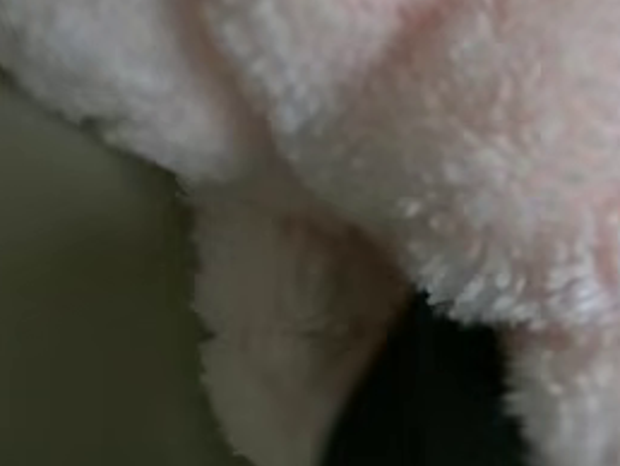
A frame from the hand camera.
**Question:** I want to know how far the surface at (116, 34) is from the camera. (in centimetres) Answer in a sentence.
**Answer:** The surface at (116, 34) is at a depth of 8.3 cm.

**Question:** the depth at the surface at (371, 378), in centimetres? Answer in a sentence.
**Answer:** In camera coordinates, the surface at (371, 378) has a depth of 6.5 cm.

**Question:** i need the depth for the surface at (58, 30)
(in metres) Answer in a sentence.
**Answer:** From the lens, the surface at (58, 30) is about 0.085 m away.

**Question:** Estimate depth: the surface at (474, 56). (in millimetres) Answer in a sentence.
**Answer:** The camera sees the surface at (474, 56) at a depth of 60 mm.

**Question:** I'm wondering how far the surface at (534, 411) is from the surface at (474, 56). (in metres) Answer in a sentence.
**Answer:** As the crow flies, the surface at (474, 56) to the surface at (534, 411) is 0.023 m.

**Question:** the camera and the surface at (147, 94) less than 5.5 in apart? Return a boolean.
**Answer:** True

